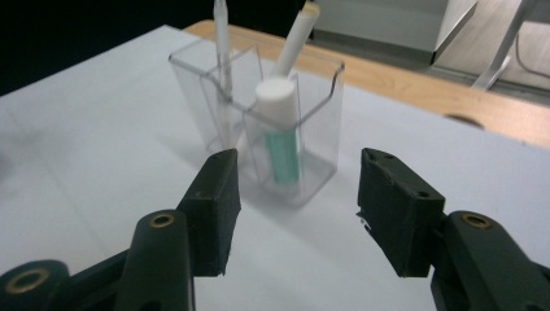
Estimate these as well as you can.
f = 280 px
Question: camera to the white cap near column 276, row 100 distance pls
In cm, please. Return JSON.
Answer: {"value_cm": 17.4}

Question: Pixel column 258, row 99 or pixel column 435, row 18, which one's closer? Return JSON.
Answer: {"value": "pixel column 258, row 99"}

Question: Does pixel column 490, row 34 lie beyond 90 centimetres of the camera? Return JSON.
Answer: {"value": true}

